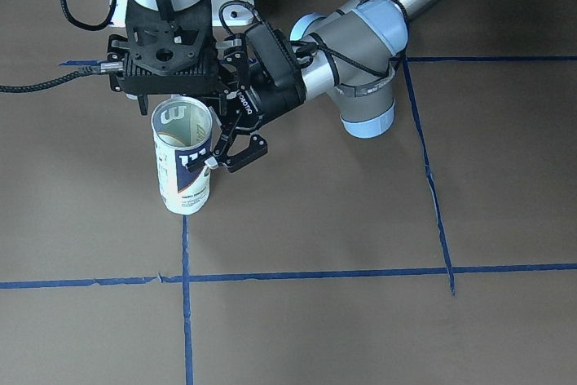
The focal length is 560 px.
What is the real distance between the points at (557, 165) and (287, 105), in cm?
53.8
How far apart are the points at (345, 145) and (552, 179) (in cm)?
34.6
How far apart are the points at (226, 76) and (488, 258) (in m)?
0.529
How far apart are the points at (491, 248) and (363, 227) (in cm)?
20.2
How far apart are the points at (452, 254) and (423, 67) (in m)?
0.360
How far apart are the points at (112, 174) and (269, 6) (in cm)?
44.6
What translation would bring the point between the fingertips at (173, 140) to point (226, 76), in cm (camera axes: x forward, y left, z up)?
-10.9, -6.7, 5.7
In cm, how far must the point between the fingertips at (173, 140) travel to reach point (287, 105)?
15.2
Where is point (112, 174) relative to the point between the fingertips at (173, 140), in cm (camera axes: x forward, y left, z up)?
17.2, 11.5, -3.2
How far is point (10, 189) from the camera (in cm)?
88.0
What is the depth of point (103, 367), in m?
0.779
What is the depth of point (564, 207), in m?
0.914
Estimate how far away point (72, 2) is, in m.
1.056
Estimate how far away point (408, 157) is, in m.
0.935
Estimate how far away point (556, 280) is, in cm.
86.1
